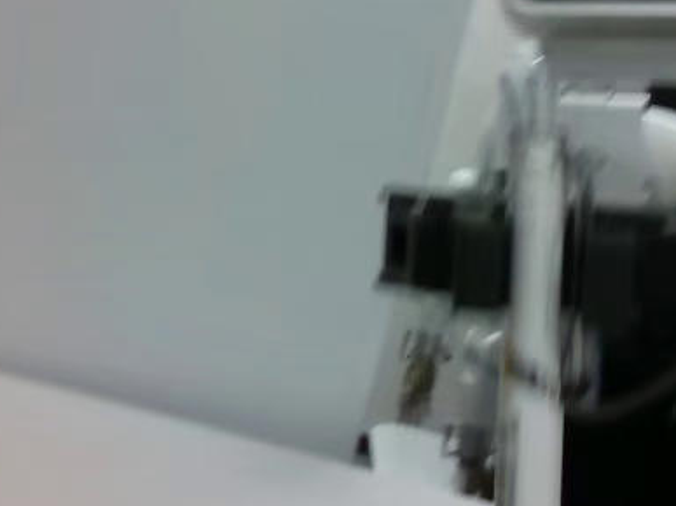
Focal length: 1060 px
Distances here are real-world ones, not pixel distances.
point 327,327 to point 266,349 dist: 1.8 inches
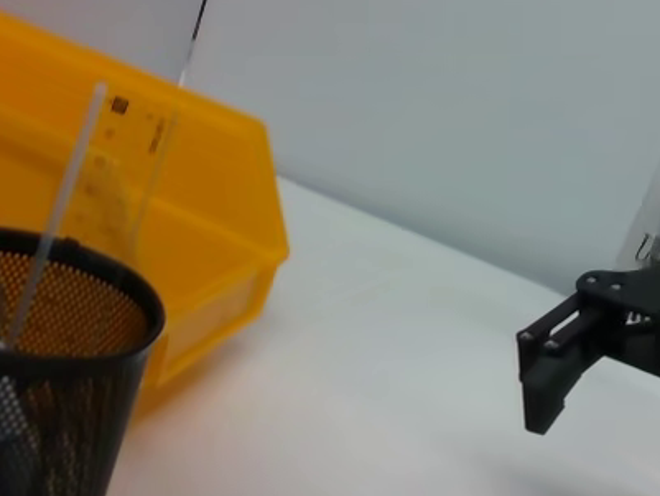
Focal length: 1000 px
point 492,269 to point 557,20 dist: 8.1 inches
